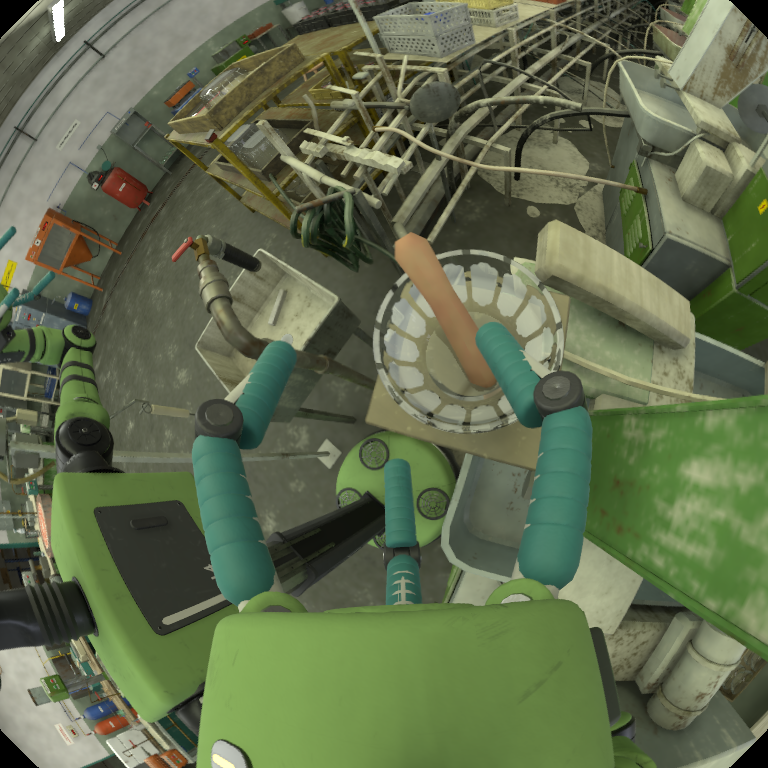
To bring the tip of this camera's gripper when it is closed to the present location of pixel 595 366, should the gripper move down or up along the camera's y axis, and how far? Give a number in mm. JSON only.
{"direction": "up", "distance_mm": 32}

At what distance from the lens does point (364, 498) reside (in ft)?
4.04

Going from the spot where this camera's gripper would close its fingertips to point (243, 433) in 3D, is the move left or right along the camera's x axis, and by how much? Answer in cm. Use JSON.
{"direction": "left", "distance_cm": 4.3}

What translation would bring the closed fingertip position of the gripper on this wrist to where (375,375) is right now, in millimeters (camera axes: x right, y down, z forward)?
(-47, -51, 1477)

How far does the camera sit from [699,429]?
0.548 feet

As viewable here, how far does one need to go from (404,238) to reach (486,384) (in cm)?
15.2

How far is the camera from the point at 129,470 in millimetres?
2288

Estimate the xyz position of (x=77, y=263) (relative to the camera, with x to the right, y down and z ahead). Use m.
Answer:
(-4.636, -1.823, 2.805)

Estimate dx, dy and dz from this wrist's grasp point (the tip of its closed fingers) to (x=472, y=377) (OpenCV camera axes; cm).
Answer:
(8.1, -1.3, 15.5)

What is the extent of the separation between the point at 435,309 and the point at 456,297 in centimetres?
2.1

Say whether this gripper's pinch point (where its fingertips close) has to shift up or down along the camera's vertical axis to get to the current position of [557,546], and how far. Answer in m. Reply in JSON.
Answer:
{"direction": "down", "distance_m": 0.024}

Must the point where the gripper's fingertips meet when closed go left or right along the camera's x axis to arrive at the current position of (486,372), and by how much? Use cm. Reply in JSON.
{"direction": "right", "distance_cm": 9.2}

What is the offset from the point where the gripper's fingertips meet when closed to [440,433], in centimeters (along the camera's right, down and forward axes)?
(5.7, 4.5, 19.4)

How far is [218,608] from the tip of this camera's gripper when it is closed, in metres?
0.30

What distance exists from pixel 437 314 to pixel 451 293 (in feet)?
0.07

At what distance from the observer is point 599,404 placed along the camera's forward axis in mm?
383

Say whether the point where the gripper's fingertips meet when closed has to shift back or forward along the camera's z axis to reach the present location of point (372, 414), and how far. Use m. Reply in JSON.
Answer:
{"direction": "forward", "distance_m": 0.222}

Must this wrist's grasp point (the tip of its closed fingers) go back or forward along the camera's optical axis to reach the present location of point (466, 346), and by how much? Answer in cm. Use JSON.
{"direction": "forward", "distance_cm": 13.7}

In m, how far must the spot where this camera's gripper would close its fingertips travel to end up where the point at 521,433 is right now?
0.22

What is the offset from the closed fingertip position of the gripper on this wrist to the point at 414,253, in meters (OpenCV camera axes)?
(0.022, -0.111, 0.102)
